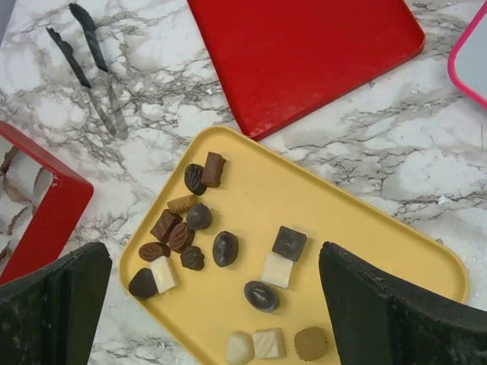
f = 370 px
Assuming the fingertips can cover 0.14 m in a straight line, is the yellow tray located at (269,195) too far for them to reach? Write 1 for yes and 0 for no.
1
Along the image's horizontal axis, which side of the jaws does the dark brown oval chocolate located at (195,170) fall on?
left
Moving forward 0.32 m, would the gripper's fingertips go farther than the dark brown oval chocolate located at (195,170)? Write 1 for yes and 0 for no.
1
